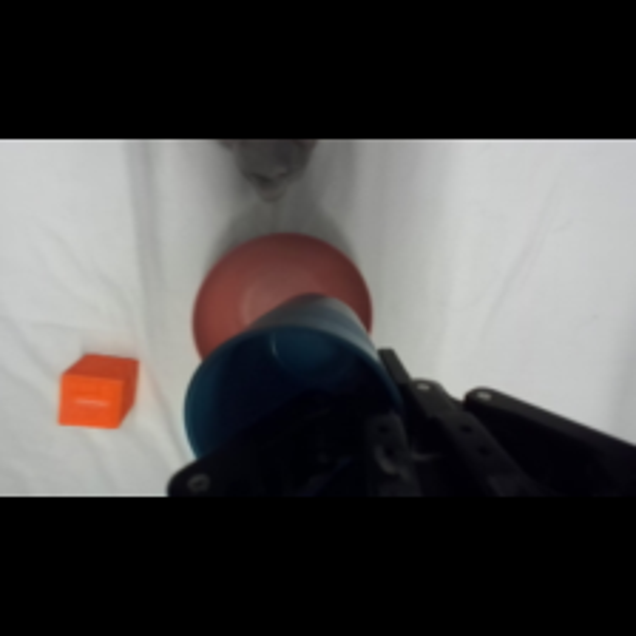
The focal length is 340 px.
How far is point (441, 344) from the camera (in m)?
0.43
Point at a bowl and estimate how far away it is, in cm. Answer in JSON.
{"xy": [279, 291], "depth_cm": 37.8}
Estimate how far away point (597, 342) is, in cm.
46.8
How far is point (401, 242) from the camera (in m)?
0.39
